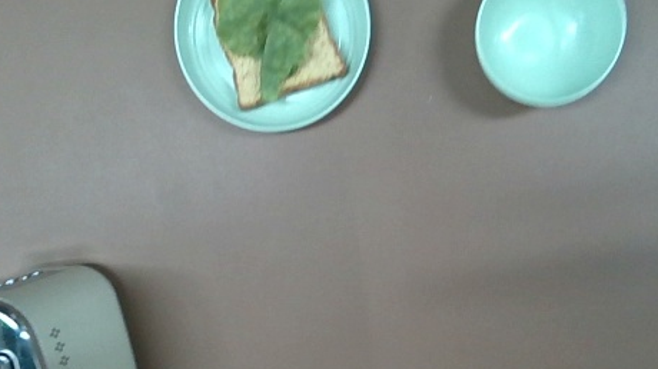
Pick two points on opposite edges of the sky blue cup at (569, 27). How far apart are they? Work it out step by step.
Physical size ~ 13.5 cm
Opposite edges: (475, 27), (625, 27)
Size in pixels = 625 - 475 = 150 px
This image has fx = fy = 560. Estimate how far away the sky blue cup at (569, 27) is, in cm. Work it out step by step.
Distance = focal length * physical size / size in pixels = 560 * 13.5 / 150 = 50.4 cm
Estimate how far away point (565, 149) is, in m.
0.574
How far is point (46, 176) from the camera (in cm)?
61.7
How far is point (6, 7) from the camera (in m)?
0.590
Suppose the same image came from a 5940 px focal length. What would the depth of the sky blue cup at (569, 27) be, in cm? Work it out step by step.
Distance = focal length * physical size / size in pixels = 5940 * 13.5 / 150 = 534.6 cm
